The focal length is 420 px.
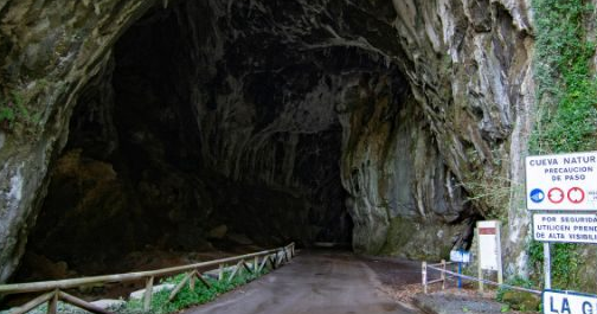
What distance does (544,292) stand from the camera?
3.45 m

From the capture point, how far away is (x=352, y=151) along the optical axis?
2968cm

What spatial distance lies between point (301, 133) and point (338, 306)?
25.8 meters

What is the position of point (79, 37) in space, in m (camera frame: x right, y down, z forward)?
(-5.18, -2.85, 10.98)

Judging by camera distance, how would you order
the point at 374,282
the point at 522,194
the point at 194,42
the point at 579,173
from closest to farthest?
the point at 579,173 → the point at 522,194 → the point at 374,282 → the point at 194,42

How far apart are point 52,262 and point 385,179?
58.9ft

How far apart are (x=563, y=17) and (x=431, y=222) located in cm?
1549

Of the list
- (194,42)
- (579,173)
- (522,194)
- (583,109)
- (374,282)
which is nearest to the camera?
(579,173)

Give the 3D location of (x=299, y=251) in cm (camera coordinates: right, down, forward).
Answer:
(18, 682, 2973)

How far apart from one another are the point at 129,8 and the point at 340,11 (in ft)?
33.7

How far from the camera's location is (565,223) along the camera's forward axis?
4.66m

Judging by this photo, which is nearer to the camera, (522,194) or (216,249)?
(522,194)

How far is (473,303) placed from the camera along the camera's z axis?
26.5 ft

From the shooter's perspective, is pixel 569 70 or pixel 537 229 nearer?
pixel 537 229

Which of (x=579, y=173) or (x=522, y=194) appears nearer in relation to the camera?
(x=579, y=173)

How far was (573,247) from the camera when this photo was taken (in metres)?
6.93

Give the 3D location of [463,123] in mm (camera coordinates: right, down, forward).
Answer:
(5905, -1168, 14265)

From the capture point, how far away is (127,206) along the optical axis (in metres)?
20.8

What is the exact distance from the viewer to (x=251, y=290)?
1115 cm

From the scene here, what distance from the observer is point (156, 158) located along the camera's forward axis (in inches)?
1002

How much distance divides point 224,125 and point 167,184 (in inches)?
242

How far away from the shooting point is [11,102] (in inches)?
394

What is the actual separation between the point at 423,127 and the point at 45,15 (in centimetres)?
1866
